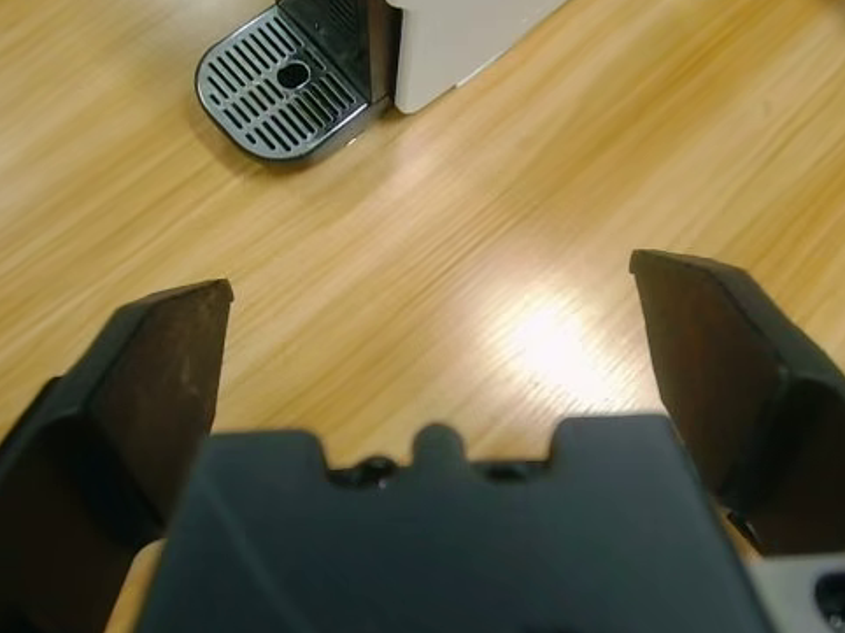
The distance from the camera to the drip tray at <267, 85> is 0.30 metres.
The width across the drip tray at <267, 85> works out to 0.09 metres.
